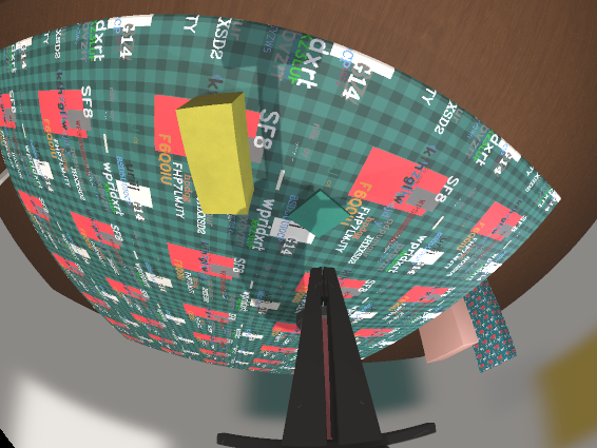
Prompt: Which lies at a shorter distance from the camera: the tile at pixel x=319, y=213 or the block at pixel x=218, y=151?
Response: The block.

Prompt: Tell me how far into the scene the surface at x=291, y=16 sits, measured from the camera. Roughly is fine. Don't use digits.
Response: Sixty-three centimetres.

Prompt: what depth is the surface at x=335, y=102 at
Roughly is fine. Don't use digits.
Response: Sixteen centimetres.

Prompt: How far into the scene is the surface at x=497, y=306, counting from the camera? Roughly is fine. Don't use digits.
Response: One hundred forty-six centimetres.

